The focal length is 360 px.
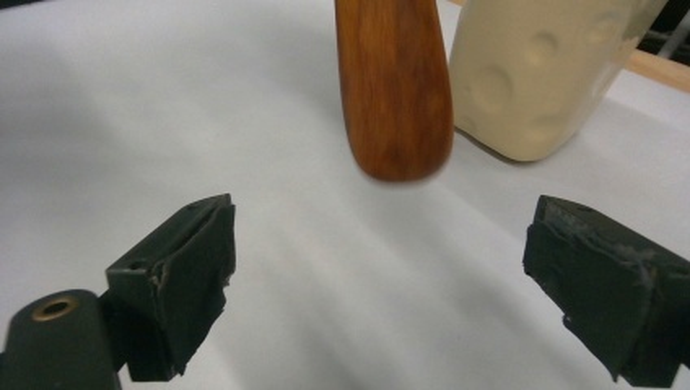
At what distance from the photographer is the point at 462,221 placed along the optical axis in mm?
203

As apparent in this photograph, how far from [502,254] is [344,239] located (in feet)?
0.279

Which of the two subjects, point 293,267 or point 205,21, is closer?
point 293,267

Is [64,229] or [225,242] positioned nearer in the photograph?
[225,242]

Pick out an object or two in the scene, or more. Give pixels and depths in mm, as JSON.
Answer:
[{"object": "pale yellow dimpled block", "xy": [537, 73], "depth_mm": 183}]

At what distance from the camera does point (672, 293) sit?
2.36 inches

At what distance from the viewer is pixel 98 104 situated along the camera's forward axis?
277 mm

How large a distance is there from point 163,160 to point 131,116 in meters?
0.062

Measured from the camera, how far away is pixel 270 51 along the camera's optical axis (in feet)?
1.086

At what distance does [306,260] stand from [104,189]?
0.139m

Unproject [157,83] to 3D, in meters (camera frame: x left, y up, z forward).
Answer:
(0.158, 0.093, 0.296)

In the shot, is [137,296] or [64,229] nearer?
[137,296]

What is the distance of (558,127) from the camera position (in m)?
0.204

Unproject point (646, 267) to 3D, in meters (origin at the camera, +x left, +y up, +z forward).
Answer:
(-0.054, -0.013, 0.063)

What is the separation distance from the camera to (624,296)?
66 millimetres

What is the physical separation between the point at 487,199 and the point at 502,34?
0.092 meters

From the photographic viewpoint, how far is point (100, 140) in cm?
24.9

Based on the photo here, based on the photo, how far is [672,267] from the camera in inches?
2.42
